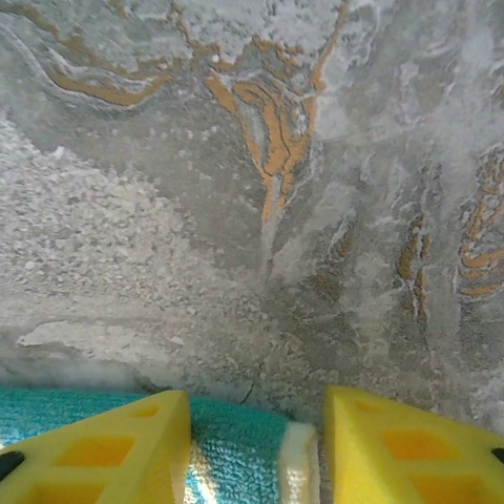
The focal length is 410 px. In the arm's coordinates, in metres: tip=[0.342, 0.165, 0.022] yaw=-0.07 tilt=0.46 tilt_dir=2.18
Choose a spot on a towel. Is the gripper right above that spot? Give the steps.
Towel: at (254, 457)
Spot straight below the gripper: (265, 394)
Offset right in the image ~ 0.001 m
Offset up in the image ~ -0.009 m
Image right, in the arm's axes = (cos(yaw), sin(yaw)) = (cos(-0.07), sin(-0.07)) = (0.998, -0.070)
Image up, in the arm's axes = (-sin(yaw), cos(yaw)) = (0.070, 0.998)
Move = offset right * image right + offset up * image up = 0.001 * (0.998, -0.070) + (-0.009) * (0.070, 0.998) = (0.000, -0.009) m
New position = tip + move = (0.342, 0.165) + (0.000, -0.009) = (0.342, 0.156) m
Distance to move = sqrt(0.000**2 + (-0.009)**2) = 0.009 m
Lined up (within 0.02 m)? 0.009 < 0.02, so yes
